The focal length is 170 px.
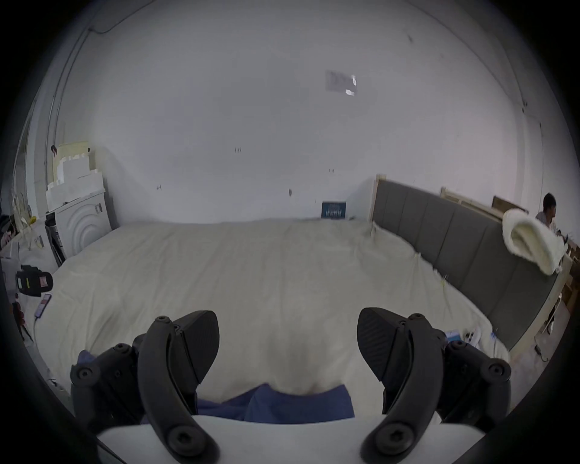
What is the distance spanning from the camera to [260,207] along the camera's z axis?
1.124 m

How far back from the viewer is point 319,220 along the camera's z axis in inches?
43.57

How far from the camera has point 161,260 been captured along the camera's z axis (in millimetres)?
604

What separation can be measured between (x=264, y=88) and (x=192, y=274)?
110.1 centimetres

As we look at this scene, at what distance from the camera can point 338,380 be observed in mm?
252

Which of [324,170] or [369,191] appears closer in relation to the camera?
[324,170]

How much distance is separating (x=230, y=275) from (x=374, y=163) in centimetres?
113.2

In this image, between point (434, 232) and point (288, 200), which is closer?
point (434, 232)

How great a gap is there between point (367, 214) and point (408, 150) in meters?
0.623

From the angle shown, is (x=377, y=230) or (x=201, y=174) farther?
(x=201, y=174)

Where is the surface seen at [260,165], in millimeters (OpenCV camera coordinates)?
(-187, -424, 1018)

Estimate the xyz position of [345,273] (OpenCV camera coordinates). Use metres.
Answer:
(0.194, 0.145, 0.571)

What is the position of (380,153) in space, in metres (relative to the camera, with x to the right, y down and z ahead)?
(0.635, -0.560, 1.022)

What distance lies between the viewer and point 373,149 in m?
1.012

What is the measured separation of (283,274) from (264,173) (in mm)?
710

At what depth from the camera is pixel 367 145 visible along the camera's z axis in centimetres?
100.0

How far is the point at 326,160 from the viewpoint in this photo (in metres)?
1.033

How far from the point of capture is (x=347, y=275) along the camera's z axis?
0.561 m

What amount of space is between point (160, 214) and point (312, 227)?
3.713ft

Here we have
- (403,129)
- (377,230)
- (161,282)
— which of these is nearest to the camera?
(161,282)

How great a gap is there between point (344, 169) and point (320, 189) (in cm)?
21.5

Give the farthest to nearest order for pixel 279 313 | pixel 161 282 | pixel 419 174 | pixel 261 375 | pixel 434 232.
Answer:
pixel 419 174 > pixel 434 232 > pixel 161 282 > pixel 279 313 > pixel 261 375

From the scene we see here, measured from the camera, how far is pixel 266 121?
91.1 cm
